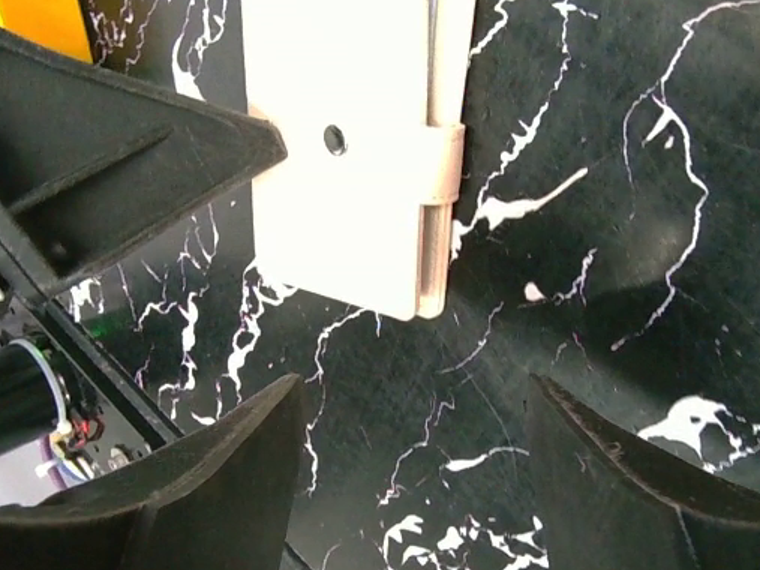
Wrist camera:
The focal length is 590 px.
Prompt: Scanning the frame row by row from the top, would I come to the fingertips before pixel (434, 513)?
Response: yes

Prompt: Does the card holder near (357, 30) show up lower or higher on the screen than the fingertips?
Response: higher

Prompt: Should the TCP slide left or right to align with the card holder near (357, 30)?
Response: left

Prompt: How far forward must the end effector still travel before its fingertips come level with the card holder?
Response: 78 millimetres

